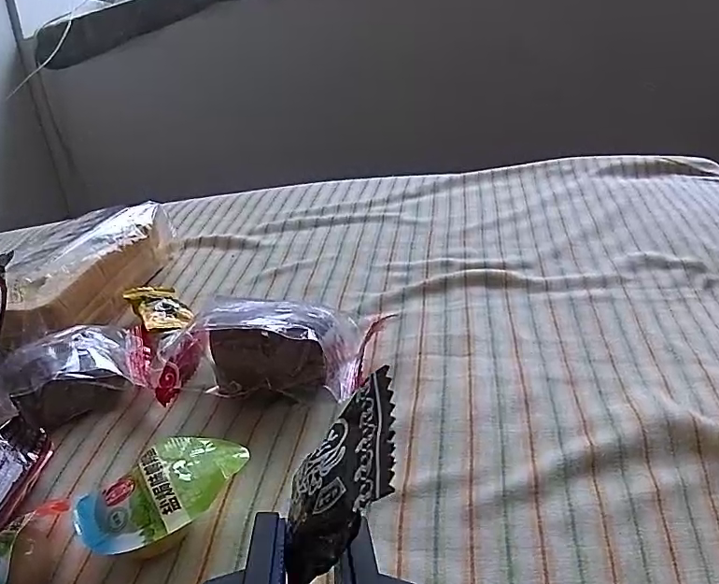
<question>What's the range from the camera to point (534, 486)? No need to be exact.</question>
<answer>~6 in</answer>
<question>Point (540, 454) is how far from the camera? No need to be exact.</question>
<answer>~6 in</answer>
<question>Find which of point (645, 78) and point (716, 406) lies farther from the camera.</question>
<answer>point (645, 78)</answer>
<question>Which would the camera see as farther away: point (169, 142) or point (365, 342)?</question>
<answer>point (169, 142)</answer>
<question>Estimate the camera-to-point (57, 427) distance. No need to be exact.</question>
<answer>~8 in</answer>
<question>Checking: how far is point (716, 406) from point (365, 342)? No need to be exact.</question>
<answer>~5 in</answer>
